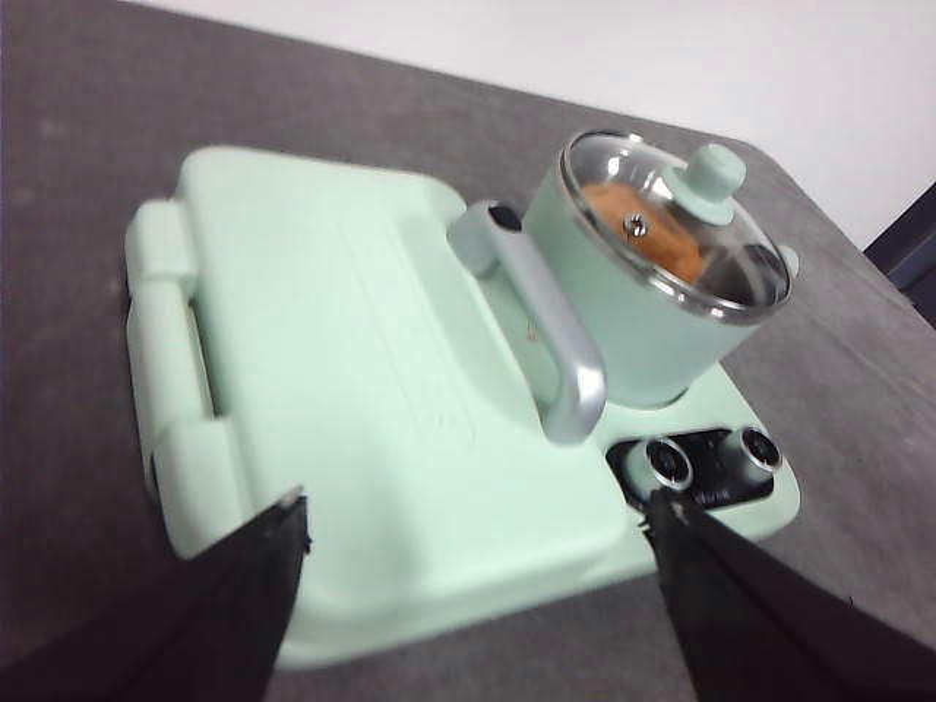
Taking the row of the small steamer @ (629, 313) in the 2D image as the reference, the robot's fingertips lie below it.
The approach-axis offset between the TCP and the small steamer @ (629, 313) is 23.2 cm.
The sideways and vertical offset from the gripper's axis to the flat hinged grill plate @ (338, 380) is 6.0 cm to the left and 3.8 cm down.
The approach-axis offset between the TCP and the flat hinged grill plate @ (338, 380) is 15.2 cm.
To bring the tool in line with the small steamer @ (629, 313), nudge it right.
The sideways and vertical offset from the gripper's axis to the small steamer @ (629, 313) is 7.9 cm to the right and 3.3 cm down.
